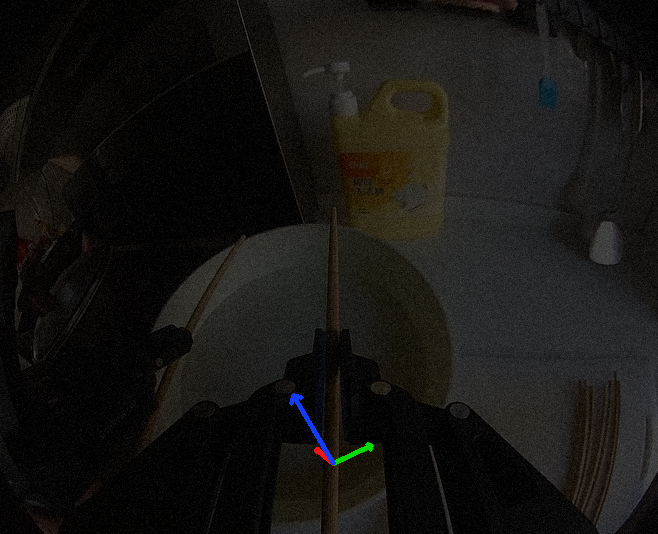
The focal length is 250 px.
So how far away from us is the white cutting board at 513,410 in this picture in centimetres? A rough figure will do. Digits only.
17
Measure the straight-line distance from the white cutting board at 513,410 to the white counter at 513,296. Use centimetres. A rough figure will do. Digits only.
15
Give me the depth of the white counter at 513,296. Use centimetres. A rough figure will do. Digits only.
25
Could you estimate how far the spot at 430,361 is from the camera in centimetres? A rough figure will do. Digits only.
20
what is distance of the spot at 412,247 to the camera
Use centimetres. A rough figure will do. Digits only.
34
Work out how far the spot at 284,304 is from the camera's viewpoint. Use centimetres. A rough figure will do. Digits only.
28
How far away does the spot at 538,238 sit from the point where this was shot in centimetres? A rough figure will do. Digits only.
31
